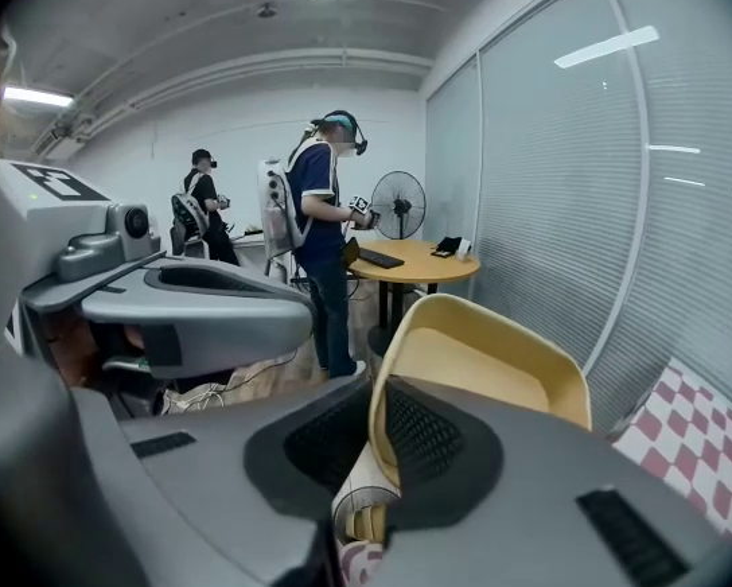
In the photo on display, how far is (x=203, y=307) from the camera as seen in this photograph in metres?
0.066

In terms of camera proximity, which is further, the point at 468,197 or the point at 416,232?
the point at 416,232

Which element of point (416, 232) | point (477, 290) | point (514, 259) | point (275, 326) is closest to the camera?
point (275, 326)

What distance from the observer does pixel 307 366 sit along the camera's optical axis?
55.47 inches

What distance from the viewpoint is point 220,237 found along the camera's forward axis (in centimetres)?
173.1

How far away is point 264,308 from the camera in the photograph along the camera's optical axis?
80 mm

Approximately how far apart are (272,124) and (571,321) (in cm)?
329.5

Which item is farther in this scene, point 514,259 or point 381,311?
point 381,311

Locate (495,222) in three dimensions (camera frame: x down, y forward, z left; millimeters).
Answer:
(-467, 1148, -866)

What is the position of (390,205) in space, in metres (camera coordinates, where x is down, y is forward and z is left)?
(-1.028, 2.217, -0.281)

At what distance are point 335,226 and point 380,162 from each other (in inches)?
68.73

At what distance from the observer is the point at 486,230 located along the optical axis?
1.258 meters

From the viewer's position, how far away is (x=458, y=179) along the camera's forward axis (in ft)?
4.907

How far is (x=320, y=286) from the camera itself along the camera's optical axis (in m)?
1.007

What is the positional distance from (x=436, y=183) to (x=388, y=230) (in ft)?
2.553

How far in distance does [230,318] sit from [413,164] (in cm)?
265.2

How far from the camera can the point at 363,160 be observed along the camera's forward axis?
2132 millimetres

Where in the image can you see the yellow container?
(491, 362)
